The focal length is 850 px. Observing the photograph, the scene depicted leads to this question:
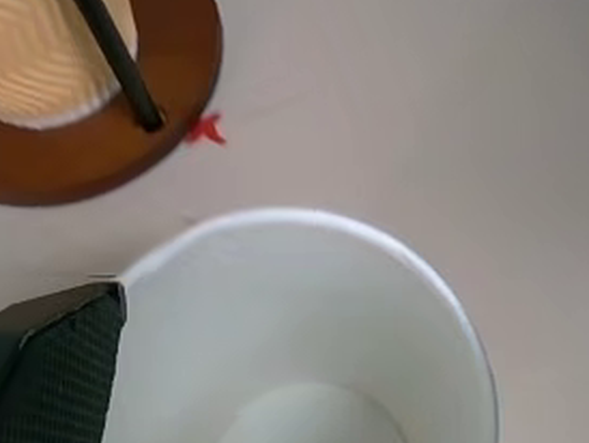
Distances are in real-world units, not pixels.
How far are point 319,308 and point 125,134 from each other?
99 mm

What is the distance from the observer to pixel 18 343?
0.08 meters

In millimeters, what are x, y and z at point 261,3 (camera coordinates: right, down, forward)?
(-10, -69, 269)

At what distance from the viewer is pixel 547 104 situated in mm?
240

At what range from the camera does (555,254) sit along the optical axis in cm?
22.3

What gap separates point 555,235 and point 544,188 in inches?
0.56

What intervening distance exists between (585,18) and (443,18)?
42 millimetres

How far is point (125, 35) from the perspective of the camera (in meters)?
0.25

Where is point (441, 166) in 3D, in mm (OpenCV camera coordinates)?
(41, -15, 237)

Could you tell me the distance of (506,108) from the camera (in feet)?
0.79

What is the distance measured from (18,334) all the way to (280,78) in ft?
0.62

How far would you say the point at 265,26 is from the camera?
0.27 m

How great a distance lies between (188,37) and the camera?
0.856 feet

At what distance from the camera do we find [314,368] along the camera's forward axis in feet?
0.67

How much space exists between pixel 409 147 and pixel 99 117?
0.09 metres

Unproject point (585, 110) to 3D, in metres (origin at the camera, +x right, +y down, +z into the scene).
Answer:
(0.082, -0.031, 0.237)

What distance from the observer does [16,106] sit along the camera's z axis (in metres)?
0.24

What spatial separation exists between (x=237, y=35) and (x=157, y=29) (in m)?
0.02
